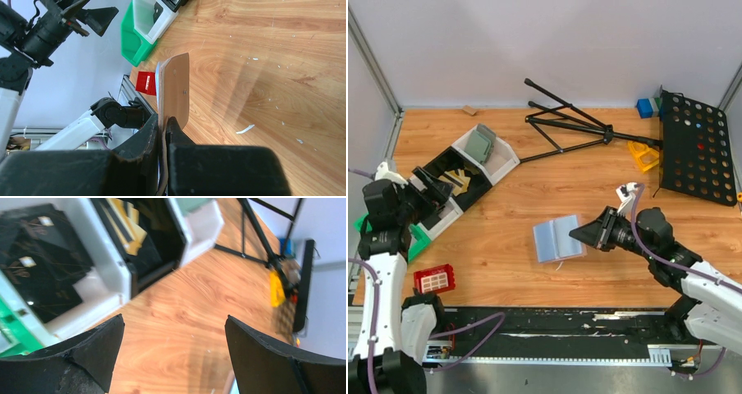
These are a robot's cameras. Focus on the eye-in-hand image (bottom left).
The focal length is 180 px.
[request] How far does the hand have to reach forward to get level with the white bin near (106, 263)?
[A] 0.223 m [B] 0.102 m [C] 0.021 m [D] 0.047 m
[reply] B
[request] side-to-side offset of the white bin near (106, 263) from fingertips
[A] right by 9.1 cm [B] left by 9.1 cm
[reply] B
